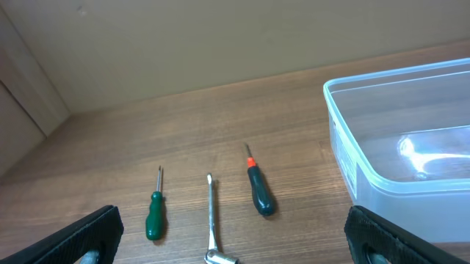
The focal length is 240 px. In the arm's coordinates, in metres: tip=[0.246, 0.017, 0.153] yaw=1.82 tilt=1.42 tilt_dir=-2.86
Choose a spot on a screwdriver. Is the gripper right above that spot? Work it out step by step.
Screwdriver: pixel (263, 201)
Spot straight below the gripper: below the image
Error right in the image ≈ 0.003 m
Error up in the image ≈ 0.123 m
Image right, in the arm's axes = (cos(yaw), sin(yaw)) = (cos(1.82), sin(1.82)) = (-0.247, 0.969)
Image up, in the arm's axes = (-sin(yaw), cos(yaw)) = (-0.969, -0.247)
Move = error right × image right + error up × image up = 0.003 × (-0.247, 0.969) + 0.123 × (-0.969, -0.247) = (-0.120, -0.027) m
Target = tip + move = (0.246, 0.017) + (-0.120, -0.027) = (0.126, -0.010) m
Length of the move = √((-0.120)² + (-0.027)²) = 0.123 m
Lined up (within 0.02 m)? 0.123 ≥ 0.02, so no
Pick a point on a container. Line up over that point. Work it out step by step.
Container: pixel (399, 109)
Spot straight below the gripper: below the image
Error right in the image ≈ 0.200 m
Error up in the image ≈ 0.217 m
Image right, in the arm's axes = (cos(yaw), sin(yaw)) = (cos(1.82), sin(1.82)) = (-0.247, 0.969)
Image up, in the arm's axes = (-sin(yaw), cos(yaw)) = (-0.969, -0.247)
Move = error right × image right + error up × image up = 0.200 × (-0.247, 0.969) + 0.217 × (-0.969, -0.247) = (-0.260, 0.140) m
Target = tip + move = (0.246, 0.017) + (-0.260, 0.140) = (-0.014, 0.157) m
Length of the move = √((-0.260)² + 0.140²) = 0.295 m
Lined up before the move (within 0.02 m)? 0.295 ≥ 0.02, so no
